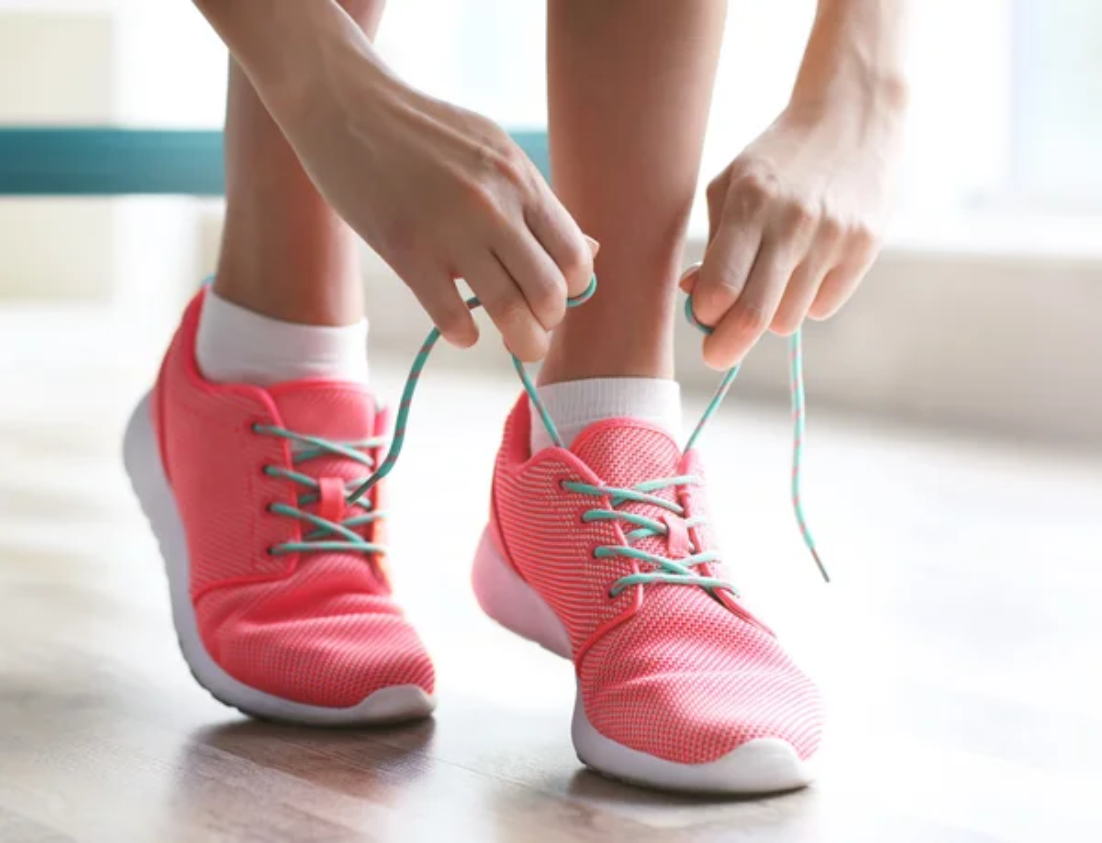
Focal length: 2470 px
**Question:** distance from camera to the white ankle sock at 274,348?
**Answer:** approx. 128.5 cm

